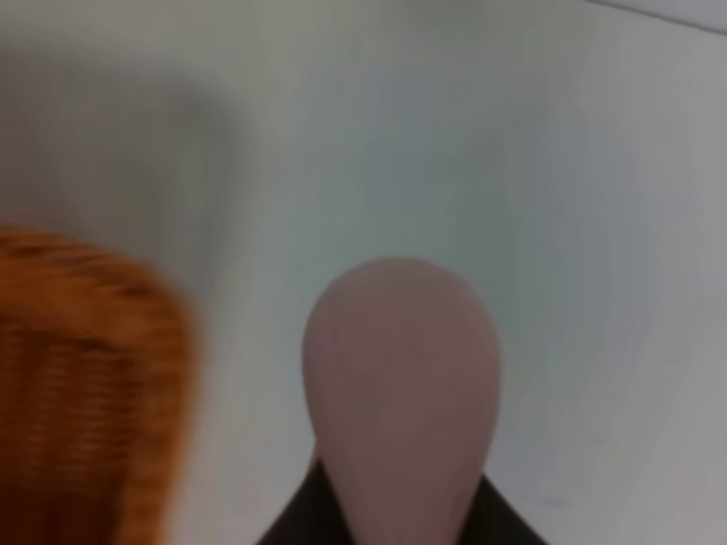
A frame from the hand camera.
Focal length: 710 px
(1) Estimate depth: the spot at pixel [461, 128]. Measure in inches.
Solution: about 14.2 in
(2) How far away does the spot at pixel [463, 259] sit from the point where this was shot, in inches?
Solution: about 14.0 in
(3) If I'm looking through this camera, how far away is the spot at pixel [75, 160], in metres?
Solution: about 0.341 m
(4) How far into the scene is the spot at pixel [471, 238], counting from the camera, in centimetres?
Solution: about 35.7 cm
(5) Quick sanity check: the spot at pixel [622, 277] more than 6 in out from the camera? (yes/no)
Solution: yes
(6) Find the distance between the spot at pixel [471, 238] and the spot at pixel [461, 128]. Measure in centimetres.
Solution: about 5.6 cm
